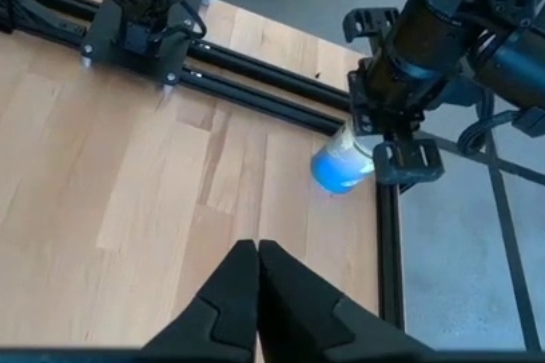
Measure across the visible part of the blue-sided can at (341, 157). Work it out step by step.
Actual span ≈ 6.1 cm
Edges: (328, 144), (363, 179)
Span in the image = √((363 − 328)² + (179 − 144)²) = 49 px
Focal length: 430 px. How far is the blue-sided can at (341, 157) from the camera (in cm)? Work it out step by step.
Depth = focal length × actual span / span in the image = 430 × 6.1 / 49 = 53.5 cm
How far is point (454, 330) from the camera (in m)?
1.518
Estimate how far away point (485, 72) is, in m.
0.299
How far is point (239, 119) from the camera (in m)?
0.579
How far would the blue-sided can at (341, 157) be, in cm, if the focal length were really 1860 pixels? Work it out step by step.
Depth = focal length × actual span / span in the image = 1860 × 6.1 / 49 = 231.6 cm
